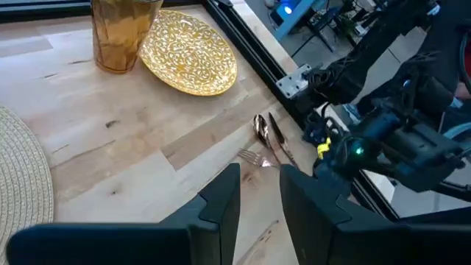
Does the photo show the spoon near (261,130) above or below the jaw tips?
above
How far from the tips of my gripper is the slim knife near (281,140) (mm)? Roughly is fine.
roughly 433 millimetres
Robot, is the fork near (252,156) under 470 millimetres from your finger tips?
yes
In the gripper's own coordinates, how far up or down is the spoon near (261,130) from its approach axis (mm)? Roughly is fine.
110 millimetres down
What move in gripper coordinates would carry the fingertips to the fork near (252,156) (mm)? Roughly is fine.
18 millimetres to the right; 145 millimetres down; 330 millimetres forward
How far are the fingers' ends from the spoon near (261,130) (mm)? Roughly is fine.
roughly 400 millimetres
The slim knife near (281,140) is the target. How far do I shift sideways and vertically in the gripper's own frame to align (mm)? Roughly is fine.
87 millimetres to the right; 139 millimetres down
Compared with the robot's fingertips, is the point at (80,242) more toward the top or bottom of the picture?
bottom
